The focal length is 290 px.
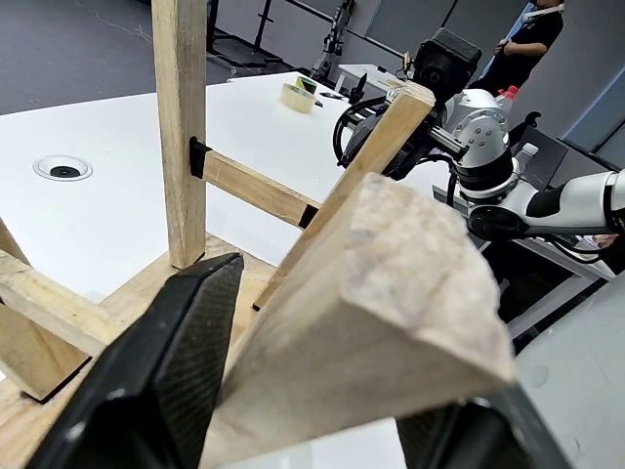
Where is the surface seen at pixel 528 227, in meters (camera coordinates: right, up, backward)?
(0.290, 0.032, -0.400)

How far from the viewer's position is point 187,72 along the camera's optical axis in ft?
0.599

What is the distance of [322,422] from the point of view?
0.222 feet

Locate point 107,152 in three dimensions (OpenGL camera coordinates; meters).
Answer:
(-0.284, 0.135, -0.409)

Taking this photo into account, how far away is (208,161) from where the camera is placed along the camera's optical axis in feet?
0.726

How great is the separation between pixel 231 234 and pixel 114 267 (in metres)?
0.137

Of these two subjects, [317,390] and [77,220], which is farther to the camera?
[77,220]

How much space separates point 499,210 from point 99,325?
1.489 feet

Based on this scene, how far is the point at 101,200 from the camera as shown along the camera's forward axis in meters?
0.341

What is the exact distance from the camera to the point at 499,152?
14.33 inches

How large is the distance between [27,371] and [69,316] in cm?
7.8

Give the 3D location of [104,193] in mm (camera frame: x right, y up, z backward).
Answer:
(-248, 67, -351)

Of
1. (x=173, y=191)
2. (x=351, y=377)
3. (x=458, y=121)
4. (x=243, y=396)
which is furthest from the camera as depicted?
(x=458, y=121)

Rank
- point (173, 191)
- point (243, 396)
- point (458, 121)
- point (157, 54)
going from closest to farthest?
point (243, 396)
point (157, 54)
point (173, 191)
point (458, 121)

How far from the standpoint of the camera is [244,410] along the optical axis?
78 mm

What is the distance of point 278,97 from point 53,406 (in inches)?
39.16

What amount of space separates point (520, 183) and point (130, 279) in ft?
1.587

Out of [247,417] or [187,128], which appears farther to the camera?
[187,128]

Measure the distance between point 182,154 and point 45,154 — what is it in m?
0.274

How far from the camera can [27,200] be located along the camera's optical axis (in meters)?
0.298

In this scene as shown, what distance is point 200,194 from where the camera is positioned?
26.2 centimetres

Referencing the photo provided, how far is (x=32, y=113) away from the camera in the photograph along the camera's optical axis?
1.317ft

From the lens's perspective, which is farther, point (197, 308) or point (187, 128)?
point (187, 128)
